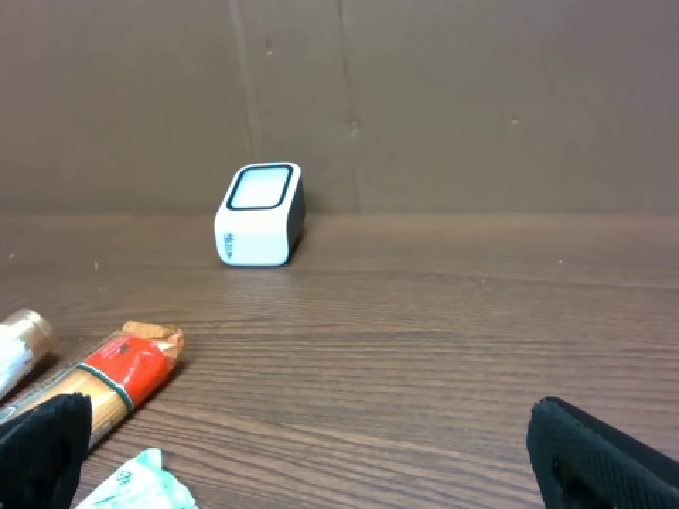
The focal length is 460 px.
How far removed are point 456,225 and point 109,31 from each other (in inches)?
21.82

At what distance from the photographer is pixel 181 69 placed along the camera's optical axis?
0.628m

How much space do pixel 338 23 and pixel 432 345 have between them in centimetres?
39.6

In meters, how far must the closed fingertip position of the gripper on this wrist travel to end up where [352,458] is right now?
0.221

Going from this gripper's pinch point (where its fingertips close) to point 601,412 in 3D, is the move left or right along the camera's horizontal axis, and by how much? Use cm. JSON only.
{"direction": "right", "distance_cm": 17.8}

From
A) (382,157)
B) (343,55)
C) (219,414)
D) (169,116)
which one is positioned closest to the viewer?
(219,414)

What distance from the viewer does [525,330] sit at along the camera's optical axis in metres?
0.393

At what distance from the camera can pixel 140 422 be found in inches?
13.21

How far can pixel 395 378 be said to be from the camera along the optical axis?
356mm

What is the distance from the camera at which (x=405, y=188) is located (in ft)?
2.058

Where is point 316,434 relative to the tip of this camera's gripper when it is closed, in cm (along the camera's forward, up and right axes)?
(21.8, -8.9, -0.9)

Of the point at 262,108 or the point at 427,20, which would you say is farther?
the point at 262,108

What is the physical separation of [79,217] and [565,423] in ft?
2.805

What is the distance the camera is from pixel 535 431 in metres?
0.096

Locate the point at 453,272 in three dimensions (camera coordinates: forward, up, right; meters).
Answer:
(0.488, -0.018, 0.118)

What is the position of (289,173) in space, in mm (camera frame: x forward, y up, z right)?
(568, 101, -63)

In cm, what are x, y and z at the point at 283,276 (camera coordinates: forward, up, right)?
(51.4, -2.5, -6.4)

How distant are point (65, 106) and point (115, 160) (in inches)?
4.50

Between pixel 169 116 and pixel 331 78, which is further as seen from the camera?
pixel 169 116

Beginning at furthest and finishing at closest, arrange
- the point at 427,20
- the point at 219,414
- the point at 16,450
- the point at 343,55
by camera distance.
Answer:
the point at 343,55
the point at 427,20
the point at 219,414
the point at 16,450

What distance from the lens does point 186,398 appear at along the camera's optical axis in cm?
35.5

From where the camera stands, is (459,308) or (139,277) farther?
(139,277)

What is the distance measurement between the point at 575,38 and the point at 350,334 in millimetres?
395

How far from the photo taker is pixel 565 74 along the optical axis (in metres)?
0.518

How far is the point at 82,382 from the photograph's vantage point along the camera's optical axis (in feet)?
1.080

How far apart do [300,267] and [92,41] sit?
47.1 centimetres

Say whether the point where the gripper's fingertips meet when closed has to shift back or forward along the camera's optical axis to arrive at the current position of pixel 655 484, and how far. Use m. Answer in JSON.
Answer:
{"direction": "back", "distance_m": 0.029}
